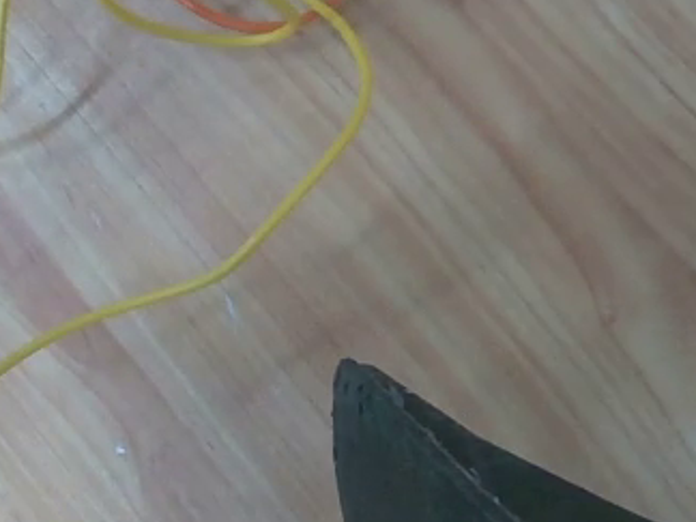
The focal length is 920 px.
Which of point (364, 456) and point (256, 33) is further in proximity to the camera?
point (256, 33)

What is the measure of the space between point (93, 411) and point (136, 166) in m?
0.054

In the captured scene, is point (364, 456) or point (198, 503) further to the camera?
point (198, 503)

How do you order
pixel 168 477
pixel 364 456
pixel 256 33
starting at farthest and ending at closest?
pixel 168 477 → pixel 256 33 → pixel 364 456

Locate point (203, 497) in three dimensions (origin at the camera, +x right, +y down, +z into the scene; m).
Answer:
(-0.030, 0.050, 0.193)

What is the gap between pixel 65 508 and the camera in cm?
19.6

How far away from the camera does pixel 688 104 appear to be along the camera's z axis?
0.171m

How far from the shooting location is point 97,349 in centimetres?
18.9

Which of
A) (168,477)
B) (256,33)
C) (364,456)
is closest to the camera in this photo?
(364,456)

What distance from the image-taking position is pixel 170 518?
0.637 ft

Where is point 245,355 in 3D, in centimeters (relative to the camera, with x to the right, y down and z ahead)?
(-2.1, 1.9, 18.6)

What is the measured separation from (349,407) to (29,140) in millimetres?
92

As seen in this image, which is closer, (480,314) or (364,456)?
(364,456)

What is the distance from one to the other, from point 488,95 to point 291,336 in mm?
57

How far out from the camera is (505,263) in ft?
0.586

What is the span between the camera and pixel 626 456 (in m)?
0.184

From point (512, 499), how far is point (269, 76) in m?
0.105

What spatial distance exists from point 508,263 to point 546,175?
0.056ft

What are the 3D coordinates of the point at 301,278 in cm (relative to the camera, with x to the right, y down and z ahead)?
(-0.9, 0.3, 18.2)

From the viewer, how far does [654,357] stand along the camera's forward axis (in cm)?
18.0

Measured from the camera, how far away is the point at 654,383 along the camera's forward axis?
181 millimetres

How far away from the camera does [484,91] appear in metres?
0.173

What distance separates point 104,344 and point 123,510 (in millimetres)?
37
